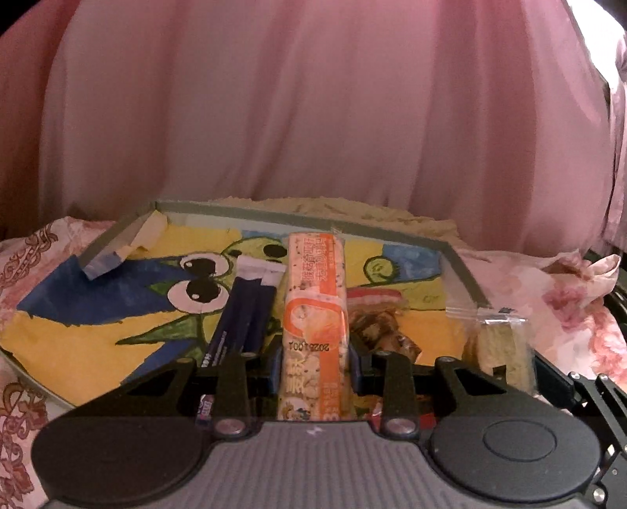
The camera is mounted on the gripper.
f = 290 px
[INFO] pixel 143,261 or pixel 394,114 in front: pixel 143,261
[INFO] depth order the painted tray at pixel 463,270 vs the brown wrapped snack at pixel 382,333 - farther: the painted tray
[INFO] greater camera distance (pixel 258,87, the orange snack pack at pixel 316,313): pixel 258,87
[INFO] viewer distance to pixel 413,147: 14.9 inches
